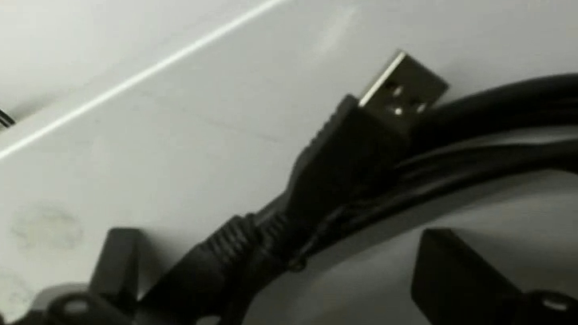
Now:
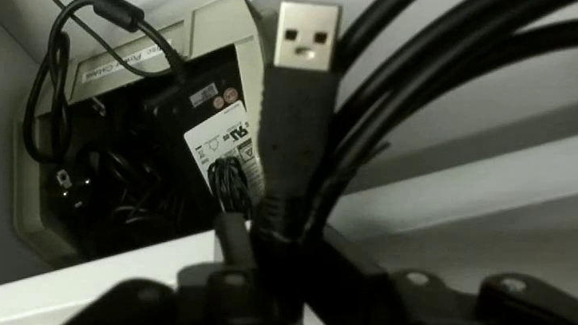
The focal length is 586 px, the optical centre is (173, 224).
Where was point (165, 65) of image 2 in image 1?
hidden
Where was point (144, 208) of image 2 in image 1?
out of view
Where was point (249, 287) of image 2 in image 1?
on the gripper
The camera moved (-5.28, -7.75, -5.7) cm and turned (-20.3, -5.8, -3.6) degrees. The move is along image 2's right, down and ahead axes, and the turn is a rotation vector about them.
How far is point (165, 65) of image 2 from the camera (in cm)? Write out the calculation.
Match in image 1: hidden, so can't triangulate
Depth by eye ≈ 41.8 cm
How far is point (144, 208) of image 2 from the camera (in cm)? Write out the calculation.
Match in image 1: out of view, so can't triangulate
Depth by eye ≈ 44.7 cm
